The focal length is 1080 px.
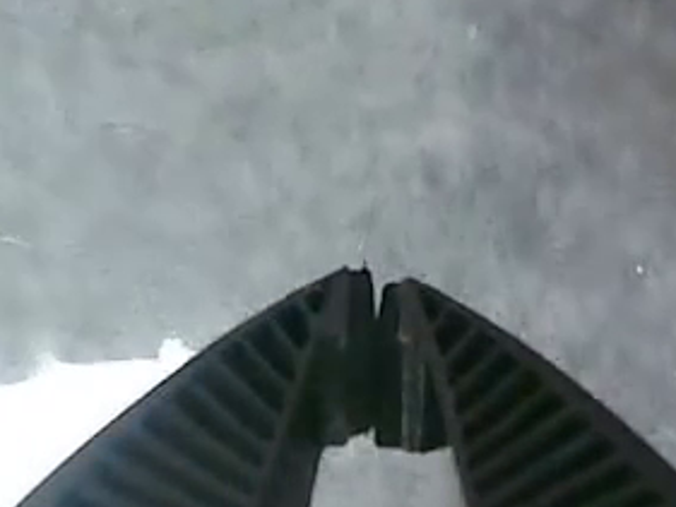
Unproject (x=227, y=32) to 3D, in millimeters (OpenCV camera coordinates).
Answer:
(-17, -35, 171)

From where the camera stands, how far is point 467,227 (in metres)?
0.171

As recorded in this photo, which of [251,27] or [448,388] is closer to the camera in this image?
[448,388]

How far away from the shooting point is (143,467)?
0.330 ft

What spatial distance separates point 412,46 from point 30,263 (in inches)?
2.80

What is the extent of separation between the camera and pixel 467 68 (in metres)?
0.166

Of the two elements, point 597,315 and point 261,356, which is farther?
point 597,315

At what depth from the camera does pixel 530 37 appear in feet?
0.537

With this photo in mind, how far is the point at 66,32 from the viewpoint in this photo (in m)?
0.175

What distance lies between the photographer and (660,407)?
0.173m

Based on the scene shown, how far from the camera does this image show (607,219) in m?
0.168

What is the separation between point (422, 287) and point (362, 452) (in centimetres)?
5.6

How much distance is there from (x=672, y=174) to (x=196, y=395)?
89 mm

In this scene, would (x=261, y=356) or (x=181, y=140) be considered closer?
(x=261, y=356)

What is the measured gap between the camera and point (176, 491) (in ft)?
0.322

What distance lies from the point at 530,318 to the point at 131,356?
0.065 meters

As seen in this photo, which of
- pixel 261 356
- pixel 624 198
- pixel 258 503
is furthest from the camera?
pixel 624 198

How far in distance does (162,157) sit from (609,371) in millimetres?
79

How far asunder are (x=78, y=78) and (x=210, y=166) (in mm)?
25

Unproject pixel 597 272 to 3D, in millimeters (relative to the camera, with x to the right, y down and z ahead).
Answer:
(41, 3, 170)

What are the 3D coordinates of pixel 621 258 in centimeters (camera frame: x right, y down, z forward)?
(4.5, 0.1, 16.9)

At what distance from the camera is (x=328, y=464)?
0.182m

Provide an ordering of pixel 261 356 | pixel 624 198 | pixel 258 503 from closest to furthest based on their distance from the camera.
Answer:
1. pixel 258 503
2. pixel 261 356
3. pixel 624 198
